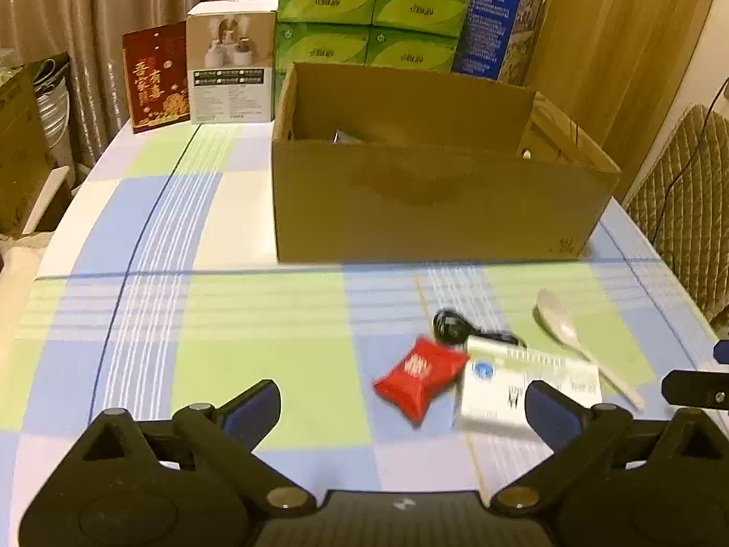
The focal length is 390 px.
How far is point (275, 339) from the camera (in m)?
0.328
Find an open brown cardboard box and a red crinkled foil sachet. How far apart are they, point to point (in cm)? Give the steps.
Open brown cardboard box: pixel (432, 212), depth ≈ 35.8 cm
Red crinkled foil sachet: pixel (419, 375), depth ≈ 29.4 cm
Offset in the image plane ≈ 13.7 cm
Depth offset = 35.8 - 29.4 = 6.4 cm
Straight-line distance = √(offset in the image plane² + depth offset²) = √(13.7² + 6.4²) = 15.1 cm
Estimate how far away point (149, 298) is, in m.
0.327
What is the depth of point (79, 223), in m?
0.365
